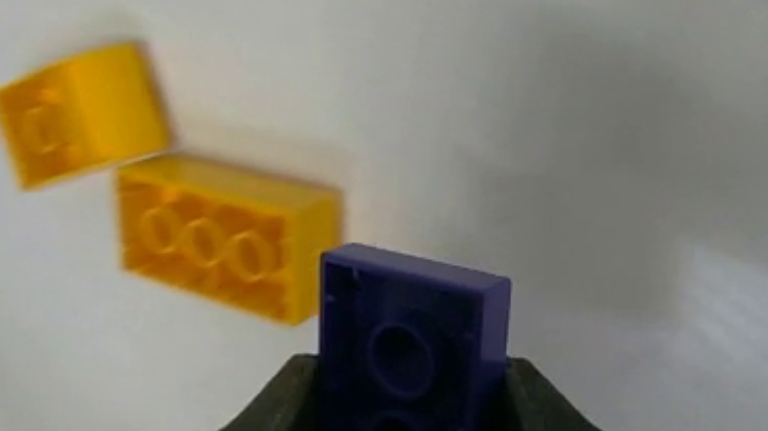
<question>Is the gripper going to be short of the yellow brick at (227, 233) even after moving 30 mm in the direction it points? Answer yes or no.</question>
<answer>yes</answer>
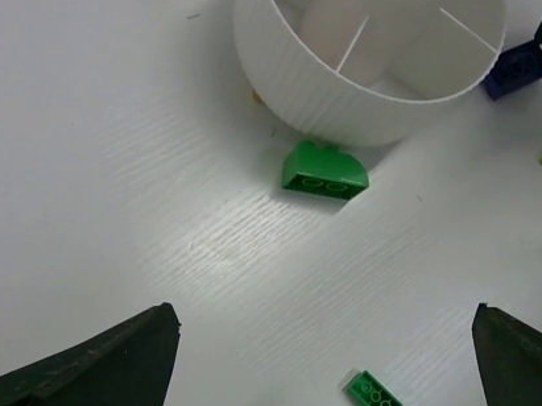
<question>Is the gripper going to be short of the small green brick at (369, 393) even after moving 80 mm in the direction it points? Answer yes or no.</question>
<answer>no</answer>
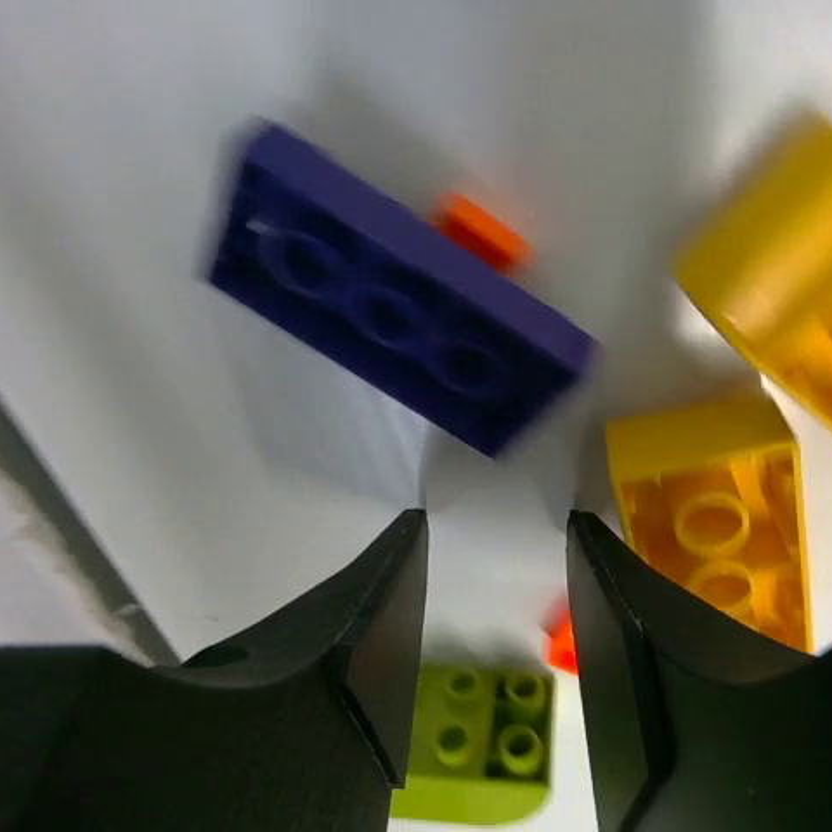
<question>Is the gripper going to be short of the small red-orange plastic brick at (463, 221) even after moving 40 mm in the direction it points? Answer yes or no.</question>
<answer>no</answer>
